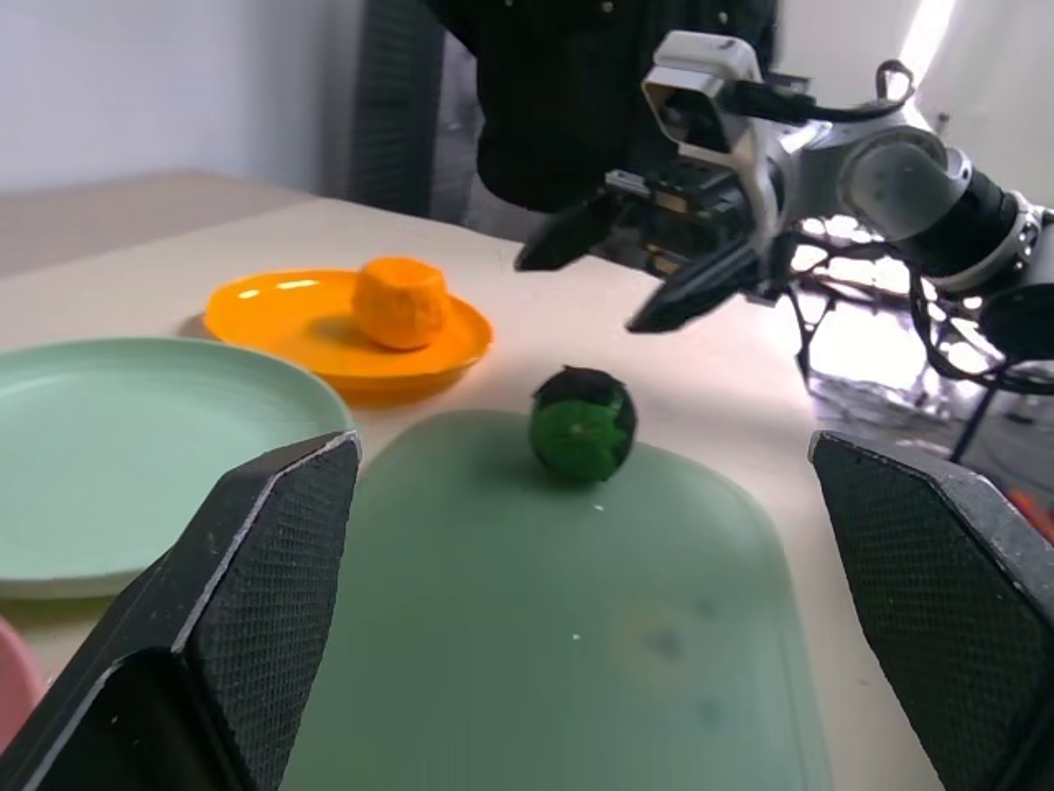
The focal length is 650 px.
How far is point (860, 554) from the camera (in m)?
0.086
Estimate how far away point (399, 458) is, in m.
0.336
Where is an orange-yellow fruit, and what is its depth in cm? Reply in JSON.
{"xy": [404, 300], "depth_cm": 43.1}
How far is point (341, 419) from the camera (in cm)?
32.4
